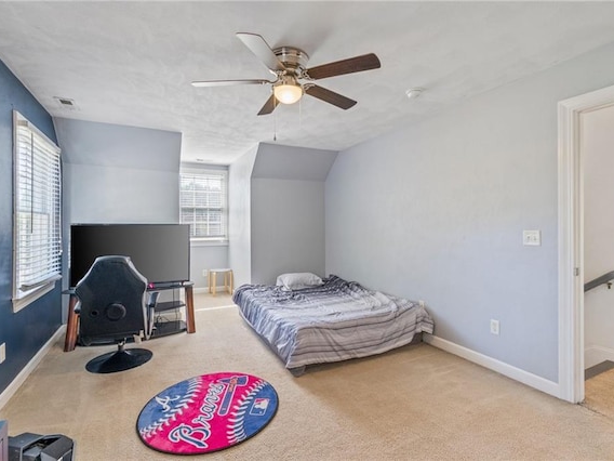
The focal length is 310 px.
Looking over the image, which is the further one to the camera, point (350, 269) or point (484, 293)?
point (350, 269)

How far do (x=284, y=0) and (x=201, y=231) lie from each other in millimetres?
4966

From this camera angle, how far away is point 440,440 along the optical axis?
188 cm

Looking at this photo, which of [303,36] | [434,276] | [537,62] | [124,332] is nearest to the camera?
[303,36]

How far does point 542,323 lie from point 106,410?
3.26 meters

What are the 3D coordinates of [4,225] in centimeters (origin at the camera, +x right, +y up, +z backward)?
(-223, 4, -226)

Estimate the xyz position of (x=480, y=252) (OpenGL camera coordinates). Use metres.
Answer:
(1.58, -0.20, -2.90)

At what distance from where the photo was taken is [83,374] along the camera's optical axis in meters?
2.68

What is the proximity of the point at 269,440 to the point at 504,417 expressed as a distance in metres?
1.55

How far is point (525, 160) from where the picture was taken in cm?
256

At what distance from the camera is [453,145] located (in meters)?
3.14

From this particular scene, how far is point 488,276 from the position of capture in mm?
2844

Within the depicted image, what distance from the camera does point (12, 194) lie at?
7.80 ft

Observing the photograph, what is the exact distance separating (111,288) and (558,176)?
3.64m

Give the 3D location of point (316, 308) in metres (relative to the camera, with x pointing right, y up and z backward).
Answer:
(0.10, -0.86, -3.44)

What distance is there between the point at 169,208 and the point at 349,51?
11.0 feet

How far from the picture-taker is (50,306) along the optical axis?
3.31 m

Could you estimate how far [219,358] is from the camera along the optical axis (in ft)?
9.98

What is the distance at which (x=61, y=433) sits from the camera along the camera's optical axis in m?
1.89

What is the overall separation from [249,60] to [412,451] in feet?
8.77

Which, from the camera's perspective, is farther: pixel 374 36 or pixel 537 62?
pixel 537 62

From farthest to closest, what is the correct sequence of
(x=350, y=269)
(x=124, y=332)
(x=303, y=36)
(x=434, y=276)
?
(x=350, y=269) > (x=434, y=276) > (x=124, y=332) > (x=303, y=36)

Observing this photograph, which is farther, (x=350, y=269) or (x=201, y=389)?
(x=350, y=269)
